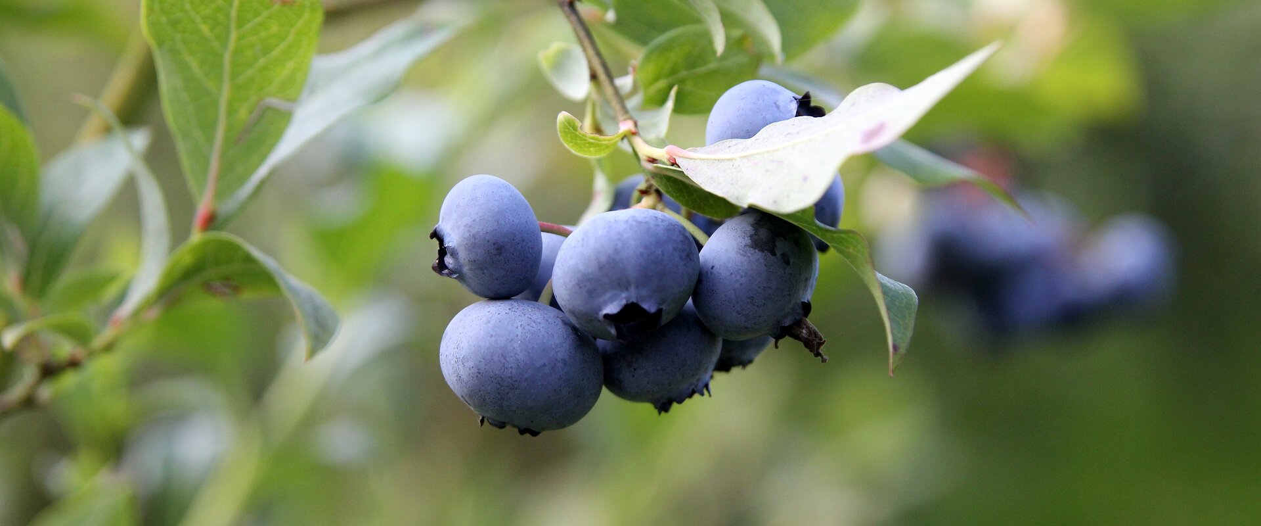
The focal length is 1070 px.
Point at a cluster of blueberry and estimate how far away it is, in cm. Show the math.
Position in the image: (619, 289)
Edge pixels: (441, 346), (839, 217)
Apparent size = sqrt((839 - 441)^2 + (346 - 217)^2) = 418 px
Actual size: about 4.4 cm
Depth = focal length * actual size / apparent size = 1070 * 4.4 / 418 = 11.3 cm
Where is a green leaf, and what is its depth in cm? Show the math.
Position in the image: (816, 143)
Edge pixels: (705, 188), (995, 49)
Apparent size = sqrt((995 - 705)^2 + (188 - 49)^2) = 322 px
Actual size: about 3.0 cm
Depth = focal length * actual size / apparent size = 1070 * 3.0 / 322 = 10.0 cm
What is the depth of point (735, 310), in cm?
11.2
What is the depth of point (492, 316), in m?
0.11
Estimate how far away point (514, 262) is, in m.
0.12
